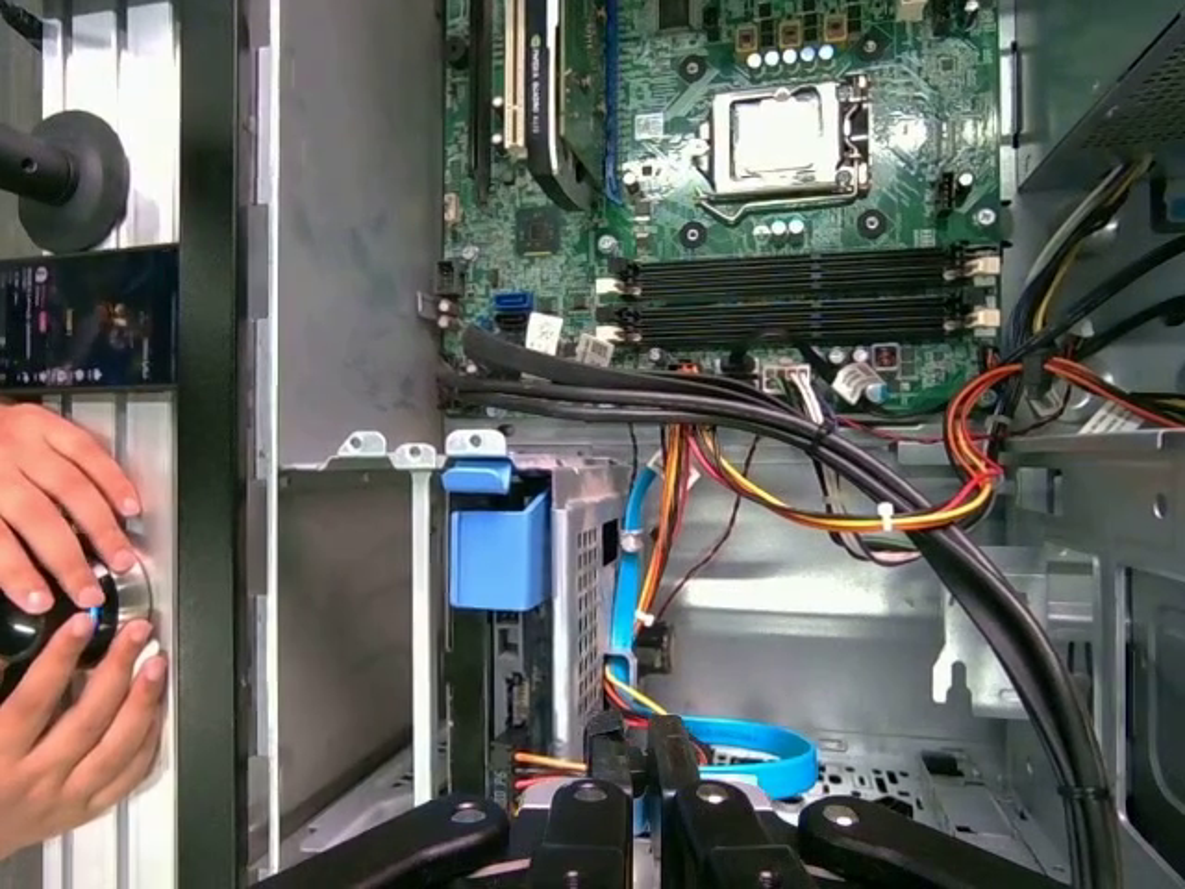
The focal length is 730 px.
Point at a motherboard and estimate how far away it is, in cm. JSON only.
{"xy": [747, 189], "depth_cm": 31.5}
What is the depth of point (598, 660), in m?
0.25
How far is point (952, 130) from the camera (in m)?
0.30
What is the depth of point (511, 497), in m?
0.20
